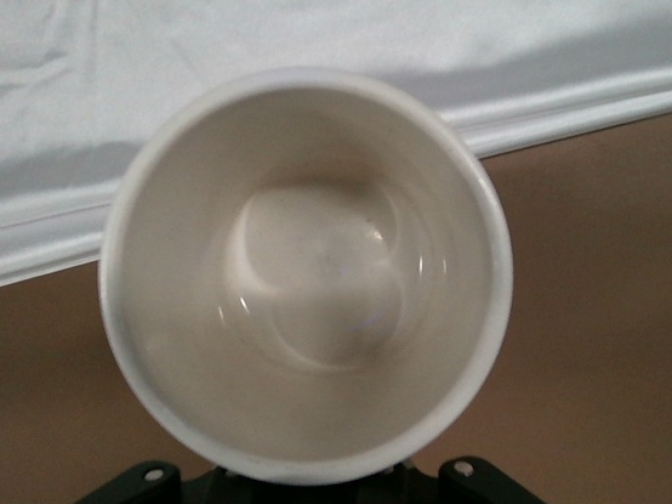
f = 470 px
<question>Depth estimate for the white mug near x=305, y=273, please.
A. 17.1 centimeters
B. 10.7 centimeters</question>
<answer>A</answer>
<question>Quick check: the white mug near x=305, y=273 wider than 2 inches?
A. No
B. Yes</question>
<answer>B</answer>
